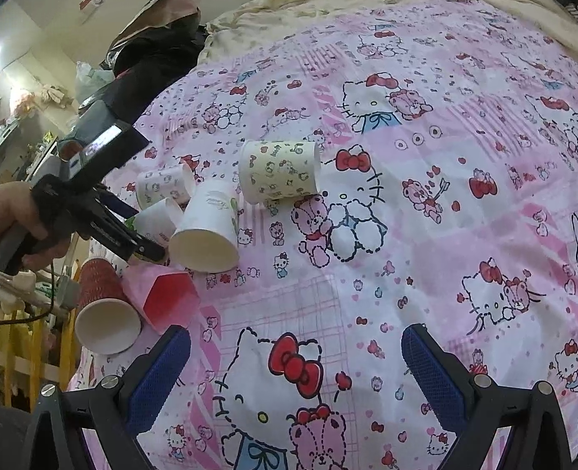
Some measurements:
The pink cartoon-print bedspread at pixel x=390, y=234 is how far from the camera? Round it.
~8 inches
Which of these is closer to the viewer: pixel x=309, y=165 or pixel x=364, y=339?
pixel x=364, y=339
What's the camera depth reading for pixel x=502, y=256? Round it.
~6 inches
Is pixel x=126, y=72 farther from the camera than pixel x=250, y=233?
yes
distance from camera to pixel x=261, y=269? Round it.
~10 inches
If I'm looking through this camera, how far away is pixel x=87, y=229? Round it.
~7 inches
